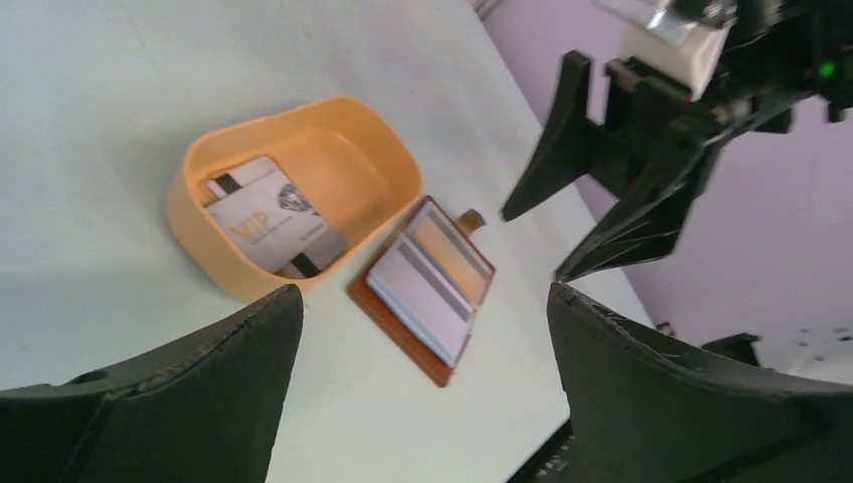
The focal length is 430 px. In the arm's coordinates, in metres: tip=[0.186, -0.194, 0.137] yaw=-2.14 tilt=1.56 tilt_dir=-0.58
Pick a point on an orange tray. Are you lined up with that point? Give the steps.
Orange tray: pixel (330, 141)
Going straight down, the gripper lands at: (256, 397)
Gap right in the image: about 0.007 m
Gap up in the image: about 0.212 m
Image right, in the arm's axes = (cos(yaw), sin(yaw)) = (cos(-2.14), sin(-2.14)) = (-0.539, -0.842)
Image up, in the arm's axes = (-sin(yaw), cos(yaw)) = (0.842, -0.539)
Move = gap right * image right + gap up * image up = 0.007 * (-0.539, -0.842) + 0.212 * (0.842, -0.539) = (0.175, -0.120) m
Target = tip + move = (0.186, -0.194) + (0.175, -0.120) = (0.361, -0.314) m
Distance to move = sqrt(0.175^2 + (-0.120)^2) = 0.212 m
Lined up (within 0.02 m)? 0.212 >= 0.02, so no
